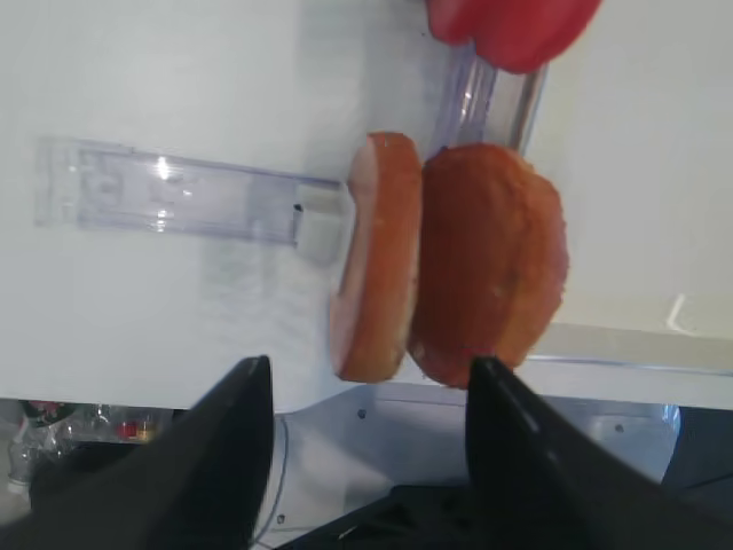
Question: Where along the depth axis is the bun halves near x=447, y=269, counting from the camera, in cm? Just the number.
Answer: 21.5

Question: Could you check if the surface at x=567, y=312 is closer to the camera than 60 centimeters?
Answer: yes

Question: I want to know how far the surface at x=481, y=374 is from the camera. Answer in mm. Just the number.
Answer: 107

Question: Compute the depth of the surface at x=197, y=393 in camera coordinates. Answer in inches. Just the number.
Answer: 11.4

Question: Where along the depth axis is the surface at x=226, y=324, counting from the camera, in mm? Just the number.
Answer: 278

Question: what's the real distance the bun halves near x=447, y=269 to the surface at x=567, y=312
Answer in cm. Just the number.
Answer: 11.8

